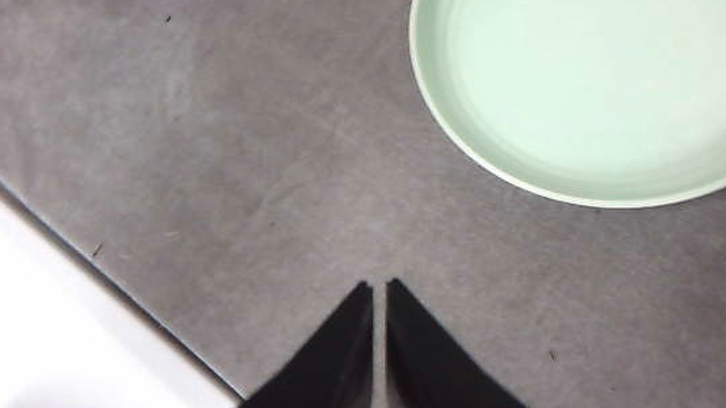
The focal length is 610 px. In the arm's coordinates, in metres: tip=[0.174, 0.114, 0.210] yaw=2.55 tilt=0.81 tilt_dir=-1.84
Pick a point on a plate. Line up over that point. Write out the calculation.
Plate: pixel (610, 21)
Where the gripper would land: (500, 362)
Error right in the image: about 0.071 m
Error up in the image: about 0.171 m
Image right, in the arm's axes = (cos(yaw), sin(yaw)) = (cos(2.55), sin(2.55)) = (-0.830, 0.558)
Image up, in the arm's axes = (-sin(yaw), cos(yaw)) = (-0.558, -0.830)
Move = error right * image right + error up * image up = 0.071 * (-0.830, 0.558) + 0.171 * (-0.558, -0.830) = (-0.154, -0.102) m
Goal = tip + move = (0.174, 0.114) + (-0.154, -0.102) = (0.020, 0.012) m
Distance to move = sqrt((-0.154)^2 + (-0.102)^2) = 0.185 m
Already lined up (within 0.02 m)? 0.185 >= 0.02, so no
